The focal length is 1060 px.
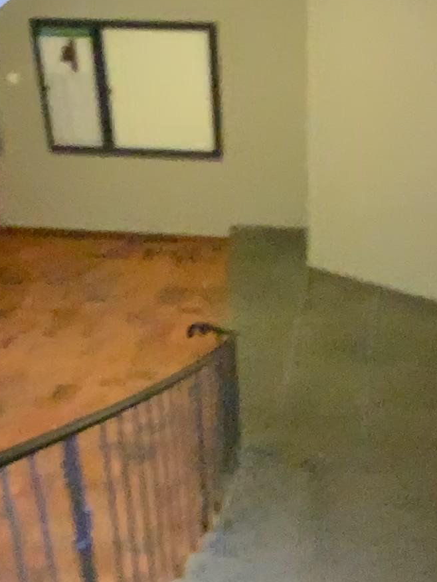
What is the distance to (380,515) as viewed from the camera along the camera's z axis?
4811mm

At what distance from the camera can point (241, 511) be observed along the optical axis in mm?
4764

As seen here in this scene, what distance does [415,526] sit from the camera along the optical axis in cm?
468

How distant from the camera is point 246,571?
3.97m
